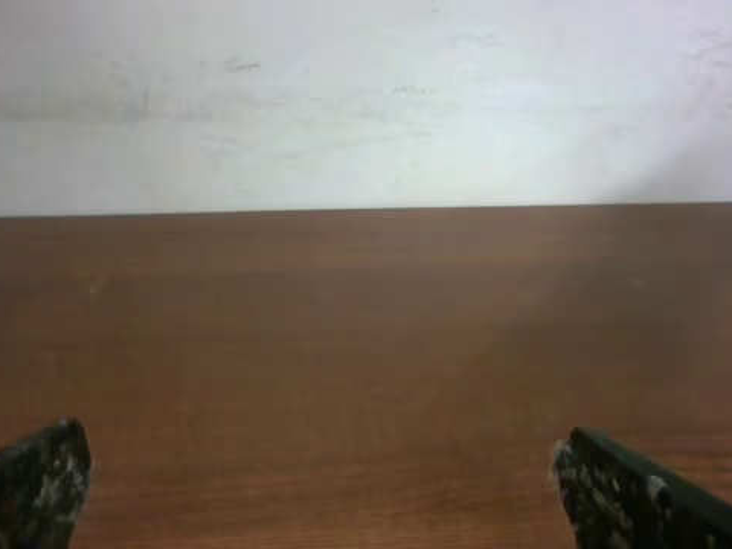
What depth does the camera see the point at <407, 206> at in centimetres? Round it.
64 cm.
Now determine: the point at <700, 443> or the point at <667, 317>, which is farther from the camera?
The point at <667, 317>.
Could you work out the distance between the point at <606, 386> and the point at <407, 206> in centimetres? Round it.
34 cm.
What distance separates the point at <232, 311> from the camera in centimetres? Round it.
42 cm.
